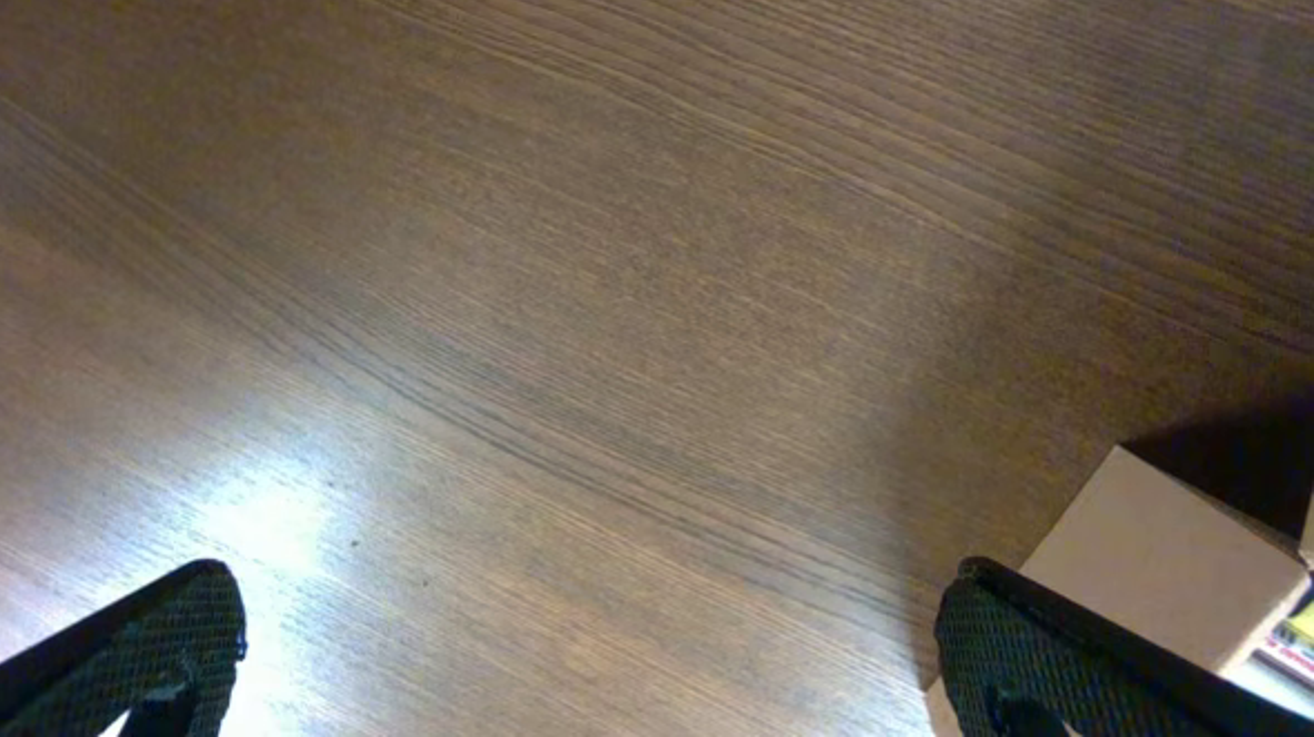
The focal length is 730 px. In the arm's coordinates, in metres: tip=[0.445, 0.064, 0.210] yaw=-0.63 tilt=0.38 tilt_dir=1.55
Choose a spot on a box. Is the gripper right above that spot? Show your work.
Box: pixel (1152, 555)
Where the gripper would land: (718, 343)
Gap right in the picture ~ 0.144 m
Gap up in the picture ~ -0.053 m
Picture right, in the arm's axes = (cos(yaw), sin(yaw)) = (cos(-0.63), sin(-0.63)) = (0.808, -0.589)
Picture up, in the arm's axes = (-sin(yaw), cos(yaw)) = (0.589, 0.808)
Move = gap right * picture right + gap up * picture up = 0.144 * (0.808, -0.589) + (-0.053) * (0.589, 0.808) = (0.085, -0.128) m
Target = tip + move = (0.445, 0.064) + (0.085, -0.128) = (0.530, -0.064) m
Distance to move = sqrt(0.085**2 + (-0.128)**2) = 0.154 m
Lined up (within 0.02 m)? 0.154 >= 0.02, so no
